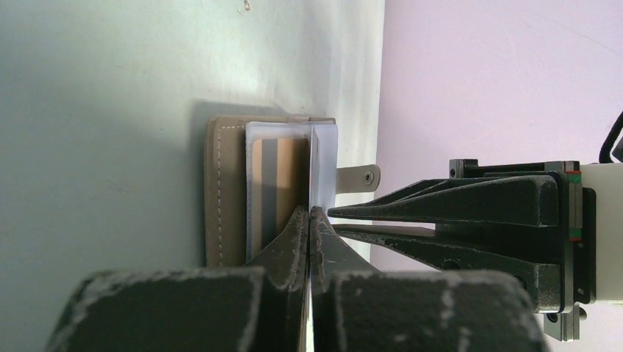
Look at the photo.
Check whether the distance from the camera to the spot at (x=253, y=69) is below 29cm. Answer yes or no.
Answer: yes
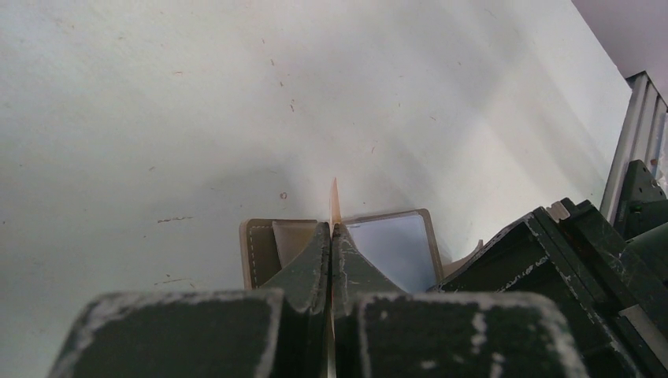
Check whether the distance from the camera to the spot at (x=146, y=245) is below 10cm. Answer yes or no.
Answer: no
